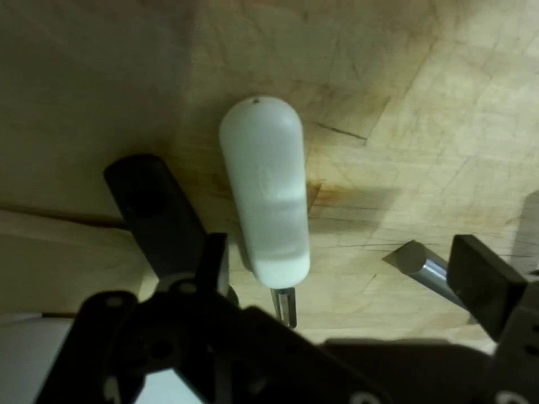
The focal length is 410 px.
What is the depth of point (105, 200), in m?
0.17
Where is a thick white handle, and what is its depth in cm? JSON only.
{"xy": [260, 129], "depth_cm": 13.7}
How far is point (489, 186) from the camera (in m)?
0.20
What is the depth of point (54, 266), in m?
0.19
